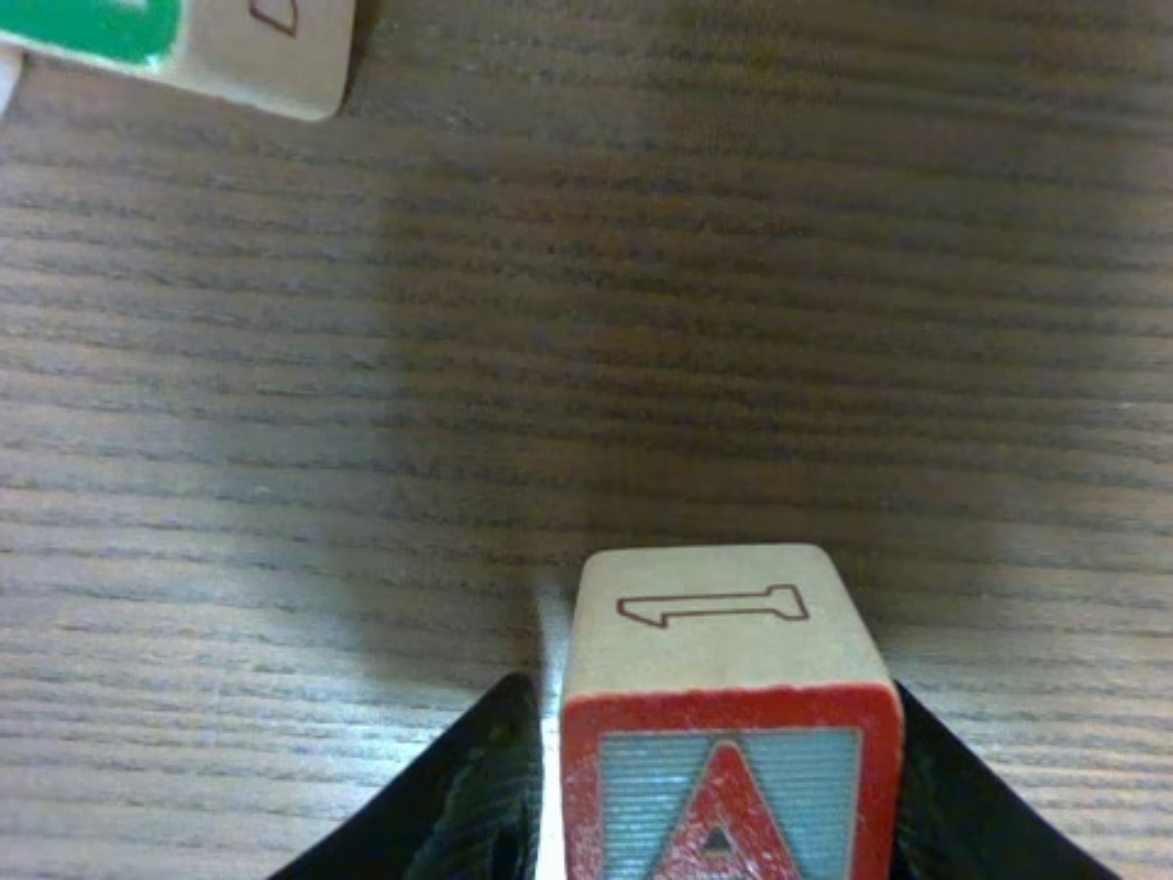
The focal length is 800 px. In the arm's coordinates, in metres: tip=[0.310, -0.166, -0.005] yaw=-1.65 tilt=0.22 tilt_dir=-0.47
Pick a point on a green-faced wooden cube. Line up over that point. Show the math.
Green-faced wooden cube: at (267, 62)
Where the gripper would land: (683, 721)
Error right in the picture ≈ -0.035 m
Error up in the picture ≈ 0.070 m
Picture right, in the arm's axes = (cos(yaw), sin(yaw)) = (cos(-1.65), sin(-1.65)) = (-0.079, -0.997)
Picture up, in the arm's axes = (-sin(yaw), cos(yaw)) = (0.997, -0.079)
Move = error right × picture right + error up × picture up = -0.035 × (-0.079, -0.997) + 0.070 × (0.997, -0.079) = (0.073, 0.029) m
Target = tip + move = (0.310, -0.166) + (0.073, 0.029) = (0.383, -0.137) m
Length of the move = √(0.073² + 0.029²) = 0.079 m
Lined up before moving (within 0.02 m)? 0.079 ≥ 0.02, so no
